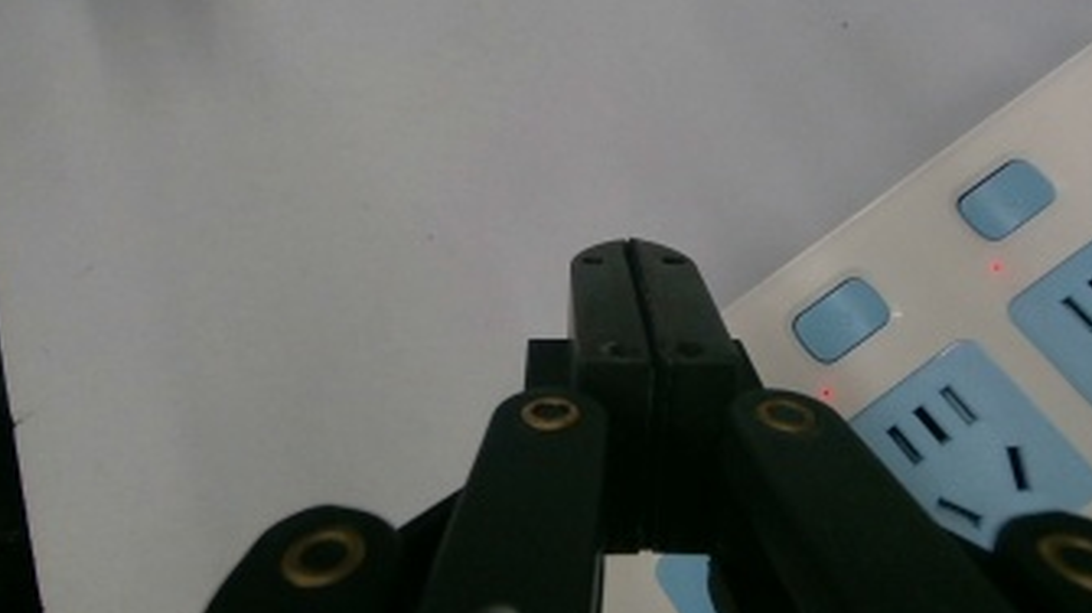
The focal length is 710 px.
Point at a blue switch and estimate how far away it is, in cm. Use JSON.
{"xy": [1012, 194], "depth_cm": 14.3}
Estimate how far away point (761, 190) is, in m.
0.18
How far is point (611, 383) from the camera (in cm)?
7.6
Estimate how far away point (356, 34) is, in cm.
22.1
